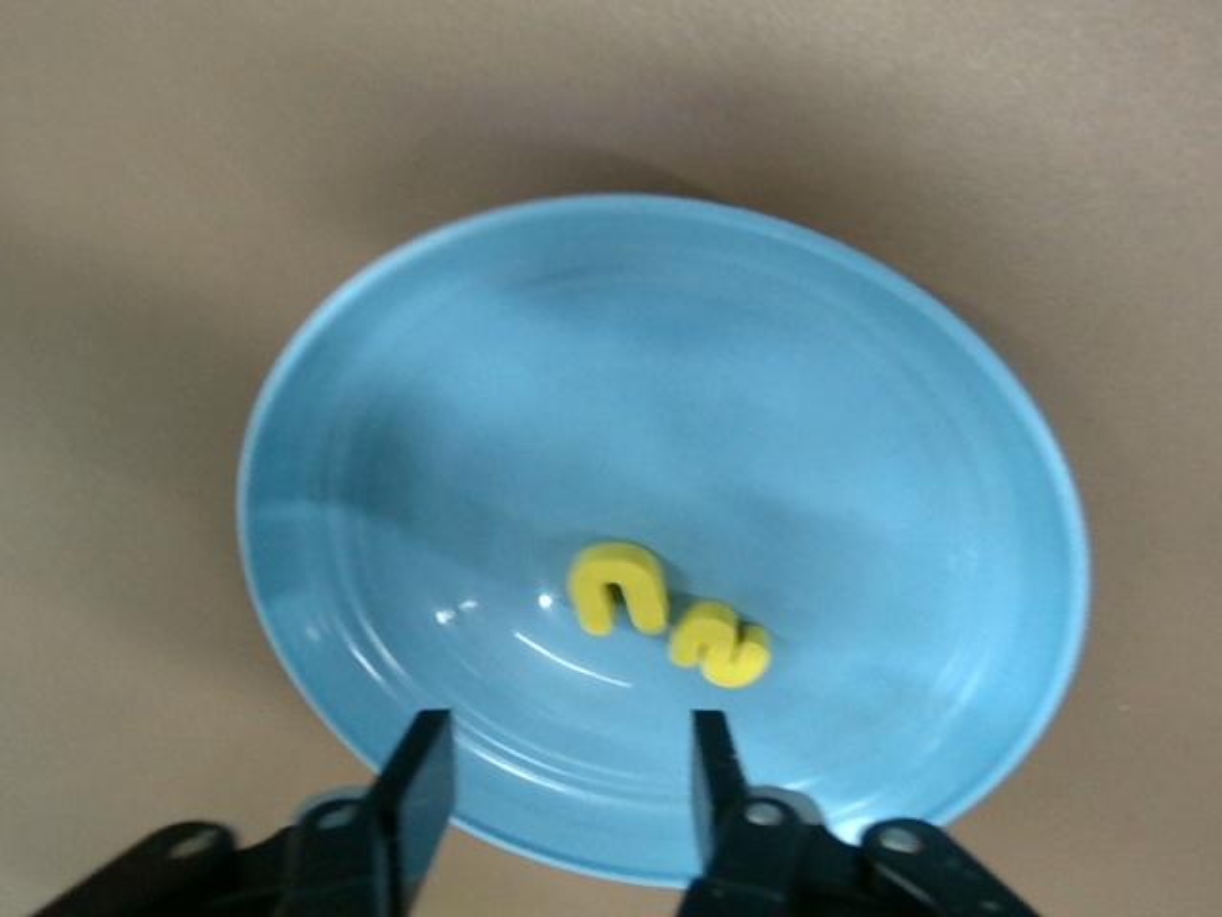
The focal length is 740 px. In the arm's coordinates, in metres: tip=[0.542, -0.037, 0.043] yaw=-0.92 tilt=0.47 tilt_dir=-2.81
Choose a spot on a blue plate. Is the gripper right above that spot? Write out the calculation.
Blue plate: at (694, 381)
Going straight down, the gripper lands at: (598, 634)
Offset right in the image ≈ 0.022 m
Offset up in the image ≈ 0.069 m
Image right, in the arm's axes = (cos(yaw), sin(yaw)) = (cos(-0.92), sin(-0.92)) = (0.606, -0.796)
Image up, in the arm's axes = (-sin(yaw), cos(yaw)) = (0.796, 0.606)
Move = offset right × image right + offset up × image up = 0.022 × (0.606, -0.796) + 0.069 × (0.796, 0.606) = (0.068, 0.024) m
New position = tip + move = (0.542, -0.037) + (0.068, 0.024) = (0.610, -0.013) m
Distance to move = √(0.068² + 0.024²) = 0.072 m
Lined up (within 0.02 m)? 0.072 ≥ 0.02, so no
